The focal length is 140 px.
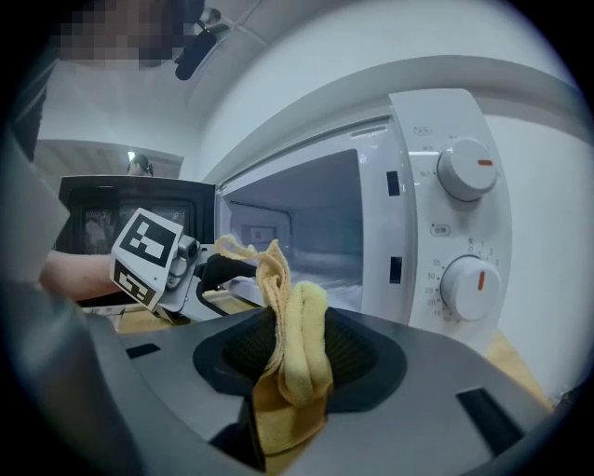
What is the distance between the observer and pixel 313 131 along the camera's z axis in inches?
25.16

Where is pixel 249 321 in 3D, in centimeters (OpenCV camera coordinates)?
(-2.7, 4.8, 7.2)

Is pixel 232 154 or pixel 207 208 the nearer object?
pixel 207 208

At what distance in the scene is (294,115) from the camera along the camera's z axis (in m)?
0.599

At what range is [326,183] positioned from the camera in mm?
235

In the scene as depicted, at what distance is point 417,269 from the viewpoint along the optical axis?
0.077 metres

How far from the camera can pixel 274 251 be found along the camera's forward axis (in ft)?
0.346

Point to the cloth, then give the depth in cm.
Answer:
(295,344), 8.1 cm

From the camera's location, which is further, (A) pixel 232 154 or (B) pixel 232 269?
(A) pixel 232 154

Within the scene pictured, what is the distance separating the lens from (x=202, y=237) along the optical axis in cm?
26.5

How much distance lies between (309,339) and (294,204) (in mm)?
363

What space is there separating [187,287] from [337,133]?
0.820 ft

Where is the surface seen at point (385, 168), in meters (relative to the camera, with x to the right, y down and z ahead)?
(0.084, -0.066, 0.112)

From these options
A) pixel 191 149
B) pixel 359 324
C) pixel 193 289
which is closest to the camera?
pixel 359 324

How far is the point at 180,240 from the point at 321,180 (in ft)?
0.725

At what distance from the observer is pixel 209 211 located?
0.903 feet

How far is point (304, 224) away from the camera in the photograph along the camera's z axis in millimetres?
482

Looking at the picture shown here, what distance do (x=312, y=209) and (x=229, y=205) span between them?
260 mm
